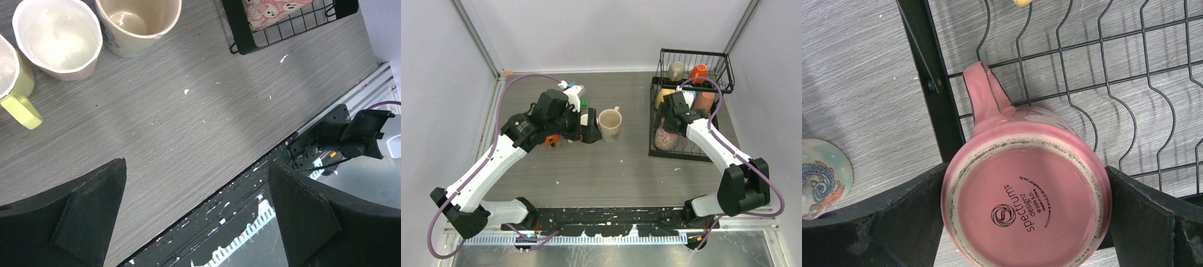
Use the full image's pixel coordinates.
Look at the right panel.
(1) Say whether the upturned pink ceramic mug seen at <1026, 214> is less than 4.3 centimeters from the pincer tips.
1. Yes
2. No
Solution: 1. Yes
